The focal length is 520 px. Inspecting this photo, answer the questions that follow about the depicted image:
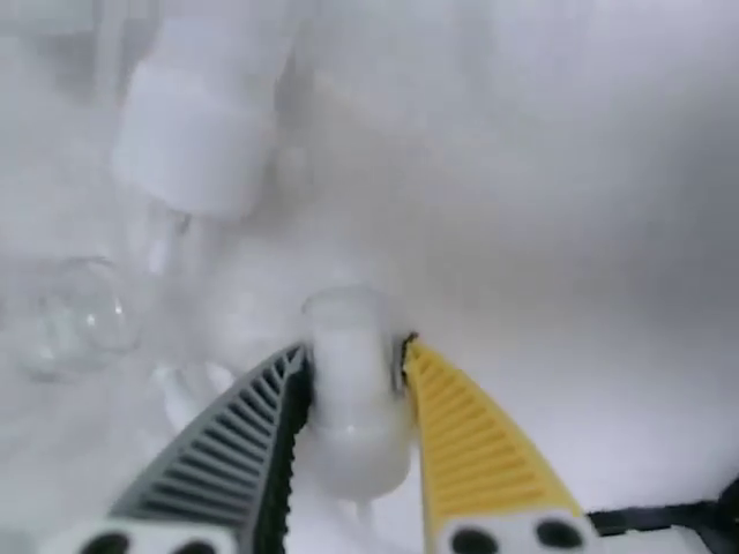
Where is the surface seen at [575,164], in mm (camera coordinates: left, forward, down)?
(-40, 102, -22)

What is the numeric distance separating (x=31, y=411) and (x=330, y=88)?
0.345 feet

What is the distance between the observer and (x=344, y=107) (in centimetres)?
9.7

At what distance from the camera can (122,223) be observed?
0.349ft

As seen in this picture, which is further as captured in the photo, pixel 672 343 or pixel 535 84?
pixel 672 343

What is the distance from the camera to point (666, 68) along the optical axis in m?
0.095

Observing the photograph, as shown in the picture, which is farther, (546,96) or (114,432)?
(114,432)

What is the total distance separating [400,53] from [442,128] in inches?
0.62

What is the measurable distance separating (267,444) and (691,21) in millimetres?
106

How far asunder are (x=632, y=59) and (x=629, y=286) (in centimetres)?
4.8

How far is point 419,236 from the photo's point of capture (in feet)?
0.361

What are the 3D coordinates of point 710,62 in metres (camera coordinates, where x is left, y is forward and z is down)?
(-0.062, 0.094, -0.039)

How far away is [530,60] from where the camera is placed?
94 mm

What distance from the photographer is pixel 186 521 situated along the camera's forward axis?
0.260 feet

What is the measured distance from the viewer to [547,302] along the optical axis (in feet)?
0.390

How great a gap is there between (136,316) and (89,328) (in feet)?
0.037

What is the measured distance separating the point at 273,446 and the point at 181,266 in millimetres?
44

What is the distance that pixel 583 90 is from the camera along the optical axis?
96 millimetres

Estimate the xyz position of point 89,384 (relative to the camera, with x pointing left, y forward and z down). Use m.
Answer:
(0.067, 0.124, 0.025)

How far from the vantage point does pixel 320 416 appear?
11.7 centimetres

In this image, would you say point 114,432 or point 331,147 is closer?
point 331,147
